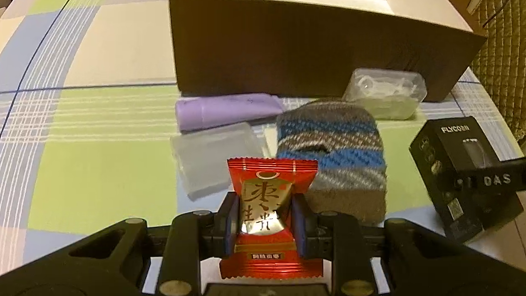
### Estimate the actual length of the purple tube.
10.7 cm

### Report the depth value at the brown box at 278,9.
24.8 cm

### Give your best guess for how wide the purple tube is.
2.8 cm

